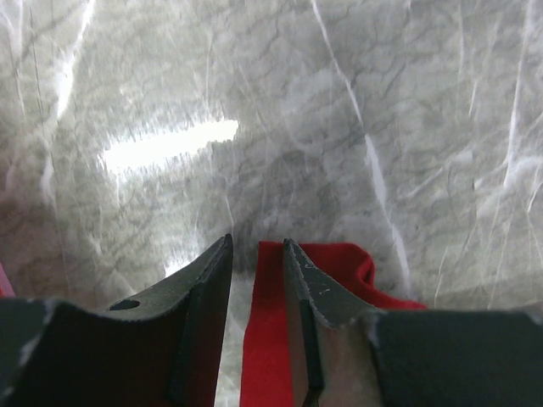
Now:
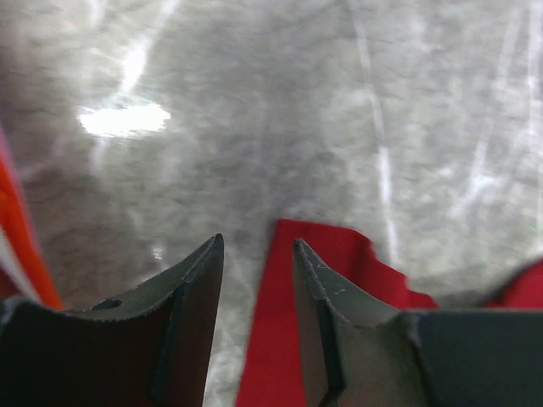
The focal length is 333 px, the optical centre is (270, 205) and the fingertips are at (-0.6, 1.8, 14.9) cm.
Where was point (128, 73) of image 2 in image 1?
[61, 94]
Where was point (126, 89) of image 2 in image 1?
[60, 111]
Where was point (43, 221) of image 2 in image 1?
[10, 253]
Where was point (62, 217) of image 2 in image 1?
[26, 248]
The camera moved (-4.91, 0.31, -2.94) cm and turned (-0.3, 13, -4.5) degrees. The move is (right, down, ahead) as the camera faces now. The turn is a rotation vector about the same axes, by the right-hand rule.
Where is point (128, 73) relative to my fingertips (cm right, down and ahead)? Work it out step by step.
Same point in image 1: (61, 94)
Lens distortion: small
Corrected for the turn = (61, 94) rotated by (0.3, -13, 4.5) degrees = (-52, 47)
Shift in x = -52 - 128 = -180 px
Pixels from centre = -52 - 270 = -322 px
Depth = (focal length * move right - pixels from centre * move ahead) / shift = (333 * (-4.91) - (-322) * (-2.94)) / (-180) = (-1635.03 - 946.68) / (-180) = -2581.71 / (-180) = 14.3 cm
Right of the camera = (x - centre x) * depth / focal length = (128 - 270) * 14.3 / 333 = -6.1 cm
Down from the camera = (y - centre y) * depth / focal length = (73 - 205) * 14.3 / 333 = -5.7 cm
Offset = (right, down, depth) - fingertips = (-6.1, -5.7, 14.3) - (-0.6, 1.8, 14.9) = (-5.5, -7.5, -0.6) cm
Between the fingers? no
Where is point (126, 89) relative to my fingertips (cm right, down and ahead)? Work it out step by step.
Same point in image 1: (60, 111)
Lens distortion: small
Corrected for the turn = (60, 111) rotated by (0.3, -13, 4.5) degrees = (-56, 68)
Shift in x = -56 - 126 = -182 px
Pixels from centre = -56 - 270 = -326 px
Depth = (focal length * move right - pixels from centre * move ahead) / shift = (333 * (-4.91) - (-326) * (-2.94)) / (-182) = (-1635.03 - 958.44) / (-182) = -2593.47 / (-182) = 14.2 cm
Right of the camera = (x - centre x) * depth / focal length = (126 - 270) * 14.2 / 333 = -6.1 cm
Down from the camera = (y - centre y) * depth / focal length = (89 - 205) * 14.2 / 333 = -4.9 cm
Offset = (right, down, depth) - fingertips = (-6.1, -4.9, 14.2) - (-0.6, 1.8, 14.9) = (-5.5, -6.7, -0.7) cm
Between the fingers? no
